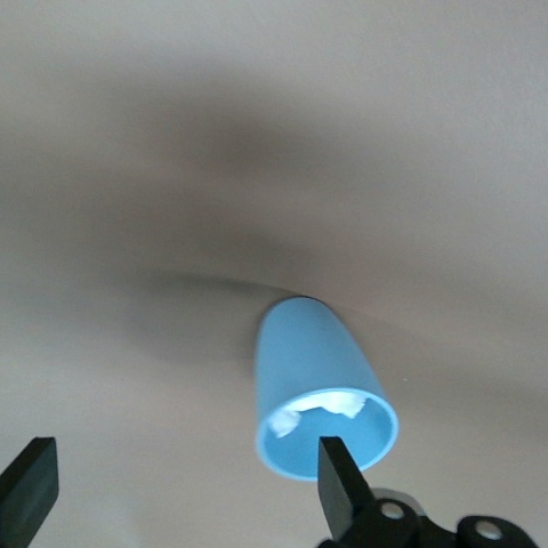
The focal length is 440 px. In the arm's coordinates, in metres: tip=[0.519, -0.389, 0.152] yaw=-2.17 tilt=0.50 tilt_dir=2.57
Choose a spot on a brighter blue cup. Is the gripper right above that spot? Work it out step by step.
Brighter blue cup: pixel (319, 388)
Where the gripper would land: (196, 242)
Offset right in the image ≈ 0.062 m
Offset up in the image ≈ -0.027 m
Image right, in the arm's axes = (cos(yaw), sin(yaw)) = (cos(-2.17), sin(-2.17)) = (-0.564, -0.826)
Image up, in the arm's axes = (-sin(yaw), cos(yaw)) = (0.826, -0.564)
Move = offset right × image right + offset up × image up = 0.062 × (-0.564, -0.826) + (-0.027) × (0.826, -0.564) = (-0.057, -0.036) m
Goal = tip + move = (0.519, -0.389) + (-0.057, -0.036) = (0.462, -0.425) m
Distance to move = √((-0.057)² + (-0.036)²) = 0.067 m
Lined up (within 0.02 m)? 0.067 ≥ 0.02, so no
